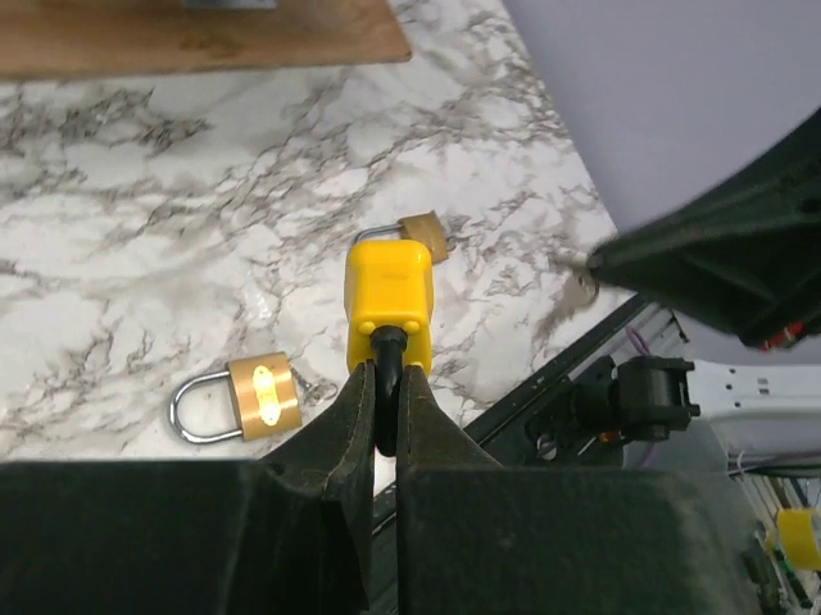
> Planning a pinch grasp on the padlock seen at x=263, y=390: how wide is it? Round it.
2 in
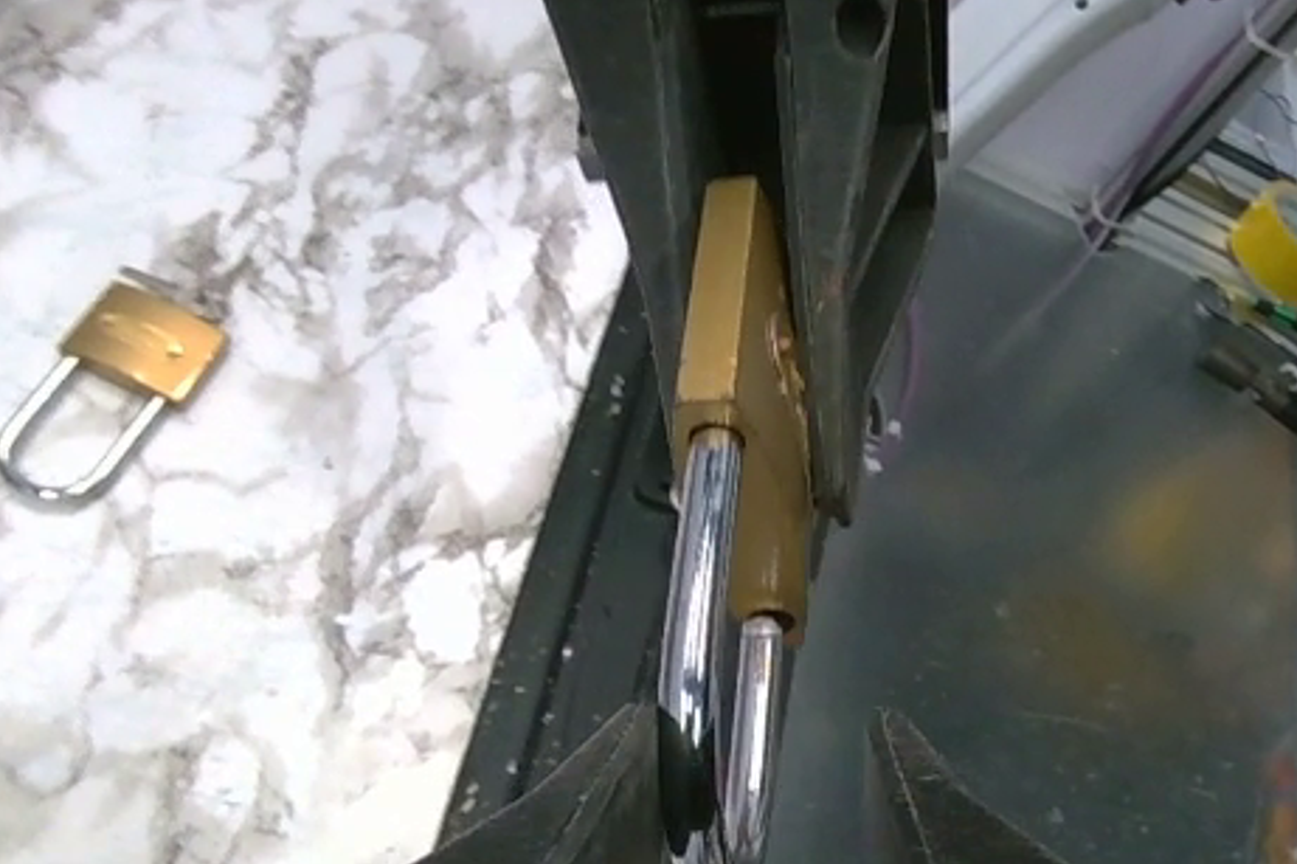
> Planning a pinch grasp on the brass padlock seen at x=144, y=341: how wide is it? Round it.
2 in
